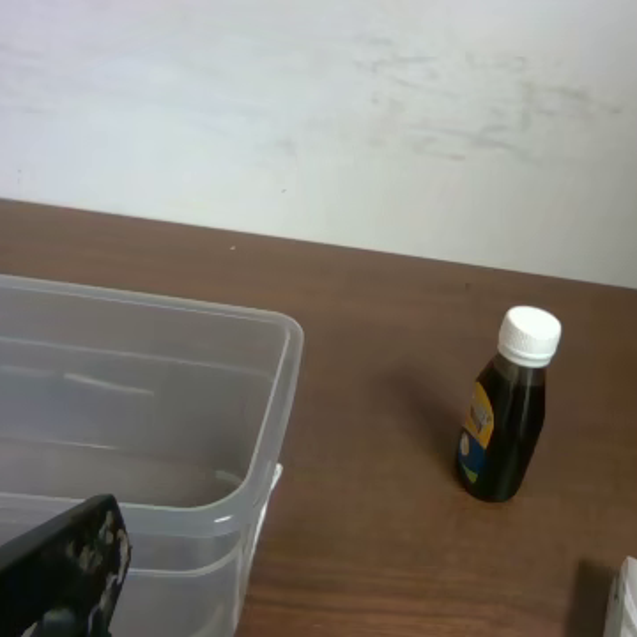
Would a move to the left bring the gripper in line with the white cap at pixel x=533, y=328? no
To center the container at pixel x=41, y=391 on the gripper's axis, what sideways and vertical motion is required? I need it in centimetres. To line the gripper up with the container at pixel x=41, y=391 in its own frame, it should move 18.9 centimetres left and 8.7 centimetres down.
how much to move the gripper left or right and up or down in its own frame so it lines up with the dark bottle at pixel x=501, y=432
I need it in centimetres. To line the gripper up with the dark bottle at pixel x=501, y=432 in its own frame, it should move 5.2 centimetres right and 11.7 centimetres down.
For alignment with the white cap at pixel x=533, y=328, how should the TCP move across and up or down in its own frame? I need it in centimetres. To line the gripper up with the white cap at pixel x=533, y=328 in its own frame, it should move 6.5 centimetres right and 5.7 centimetres down.
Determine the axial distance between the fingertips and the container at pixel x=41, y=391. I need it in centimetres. The container at pixel x=41, y=391: 18.0 centimetres.
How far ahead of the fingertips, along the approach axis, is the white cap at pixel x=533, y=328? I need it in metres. That'd be 0.194 metres.
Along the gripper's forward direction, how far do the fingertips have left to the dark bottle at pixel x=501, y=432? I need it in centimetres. That'd be 18.7 centimetres.
